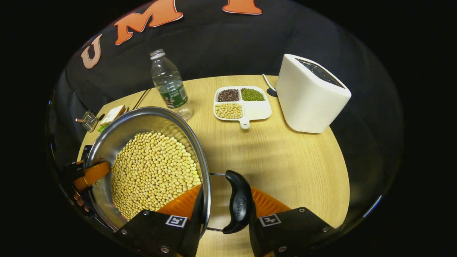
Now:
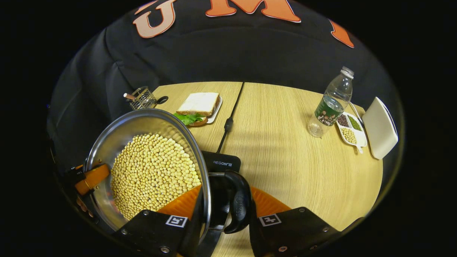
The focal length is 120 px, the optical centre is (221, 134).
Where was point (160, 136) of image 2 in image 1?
[162, 134]
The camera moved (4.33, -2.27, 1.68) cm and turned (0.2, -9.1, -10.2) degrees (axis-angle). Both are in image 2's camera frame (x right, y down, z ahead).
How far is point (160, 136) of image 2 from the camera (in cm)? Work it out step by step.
In image 1: (162, 134)
Lens distortion: too large to triangulate
Depth ≈ 20.3 cm
